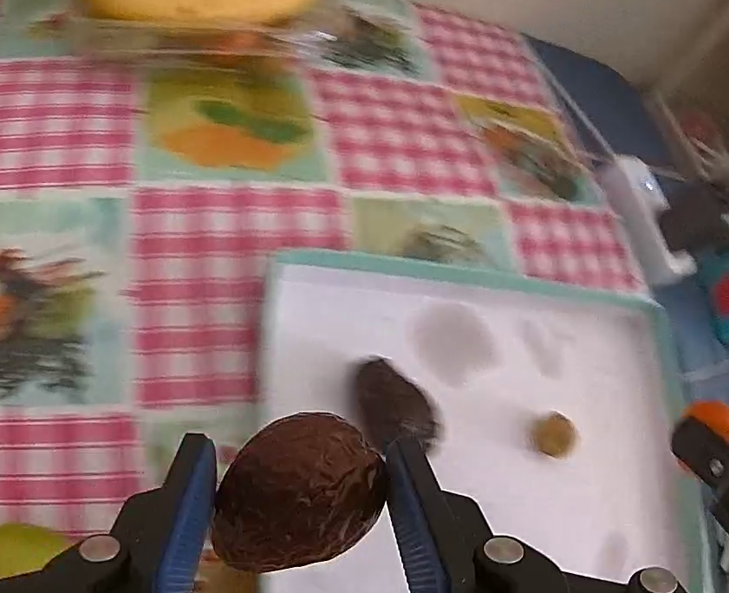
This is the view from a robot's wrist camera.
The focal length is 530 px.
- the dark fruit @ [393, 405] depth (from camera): 10 inches
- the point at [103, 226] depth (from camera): 10 inches
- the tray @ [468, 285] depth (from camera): 12 inches
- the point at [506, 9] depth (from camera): 20 inches
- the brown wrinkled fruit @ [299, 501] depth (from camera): 4 inches
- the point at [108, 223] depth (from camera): 10 inches
